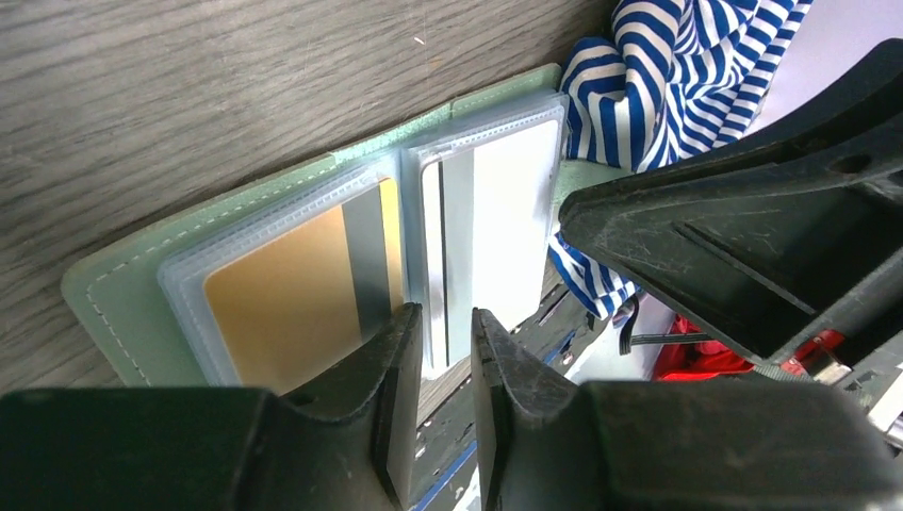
If the photo were rotated 360 degrees, which side would the blue-and-white striped cloth at pixel 712,34 end up on, right or left?
(A) right (B) left

A

Going by the picture, should the tan-gold credit card at pixel 306,295 be shifted right or left to make it less off-centre?
(A) left (B) right

B

